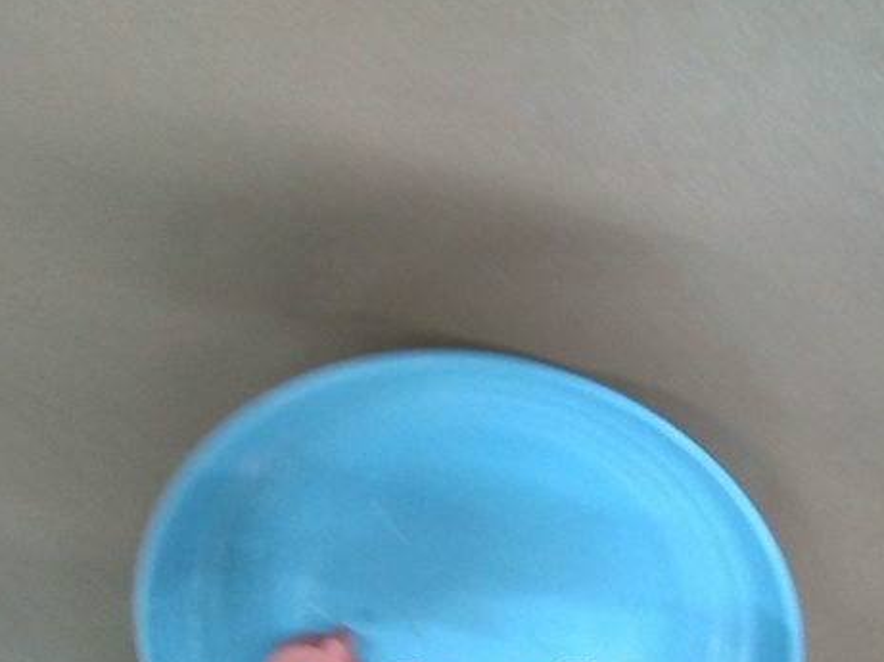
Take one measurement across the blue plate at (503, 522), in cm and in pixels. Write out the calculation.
Real size ≈ 18.3 cm
Edges: (137, 579), (783, 563)
Apparent size = √((783 - 137)² + (579 - 563)²) = 646 px
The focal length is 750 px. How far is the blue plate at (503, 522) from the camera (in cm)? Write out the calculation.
Distance = focal length · real size / apparent size = 750 · 18.3 / 646 = 21.2 cm
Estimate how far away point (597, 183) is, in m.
0.20
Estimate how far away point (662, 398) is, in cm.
21.4
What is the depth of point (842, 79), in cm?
18.4
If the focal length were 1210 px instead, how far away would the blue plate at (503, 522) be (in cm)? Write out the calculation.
Distance = focal length · real size / apparent size = 1210 · 18.3 / 646 = 34.3 cm
